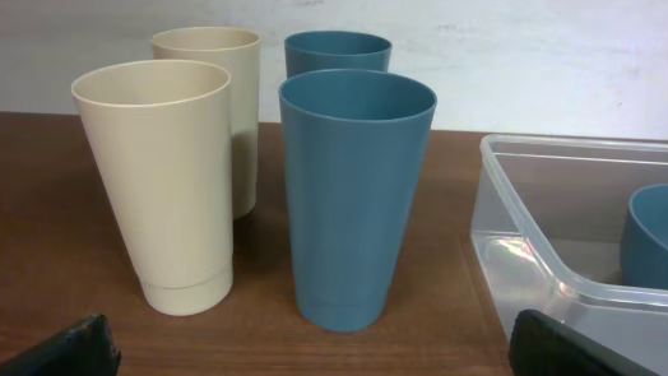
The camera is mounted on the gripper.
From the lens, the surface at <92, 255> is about 0.35 m away.
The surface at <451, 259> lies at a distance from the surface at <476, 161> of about 0.21 m.
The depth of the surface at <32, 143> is 0.53 m.
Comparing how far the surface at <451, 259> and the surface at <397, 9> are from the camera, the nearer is the surface at <451, 259>.
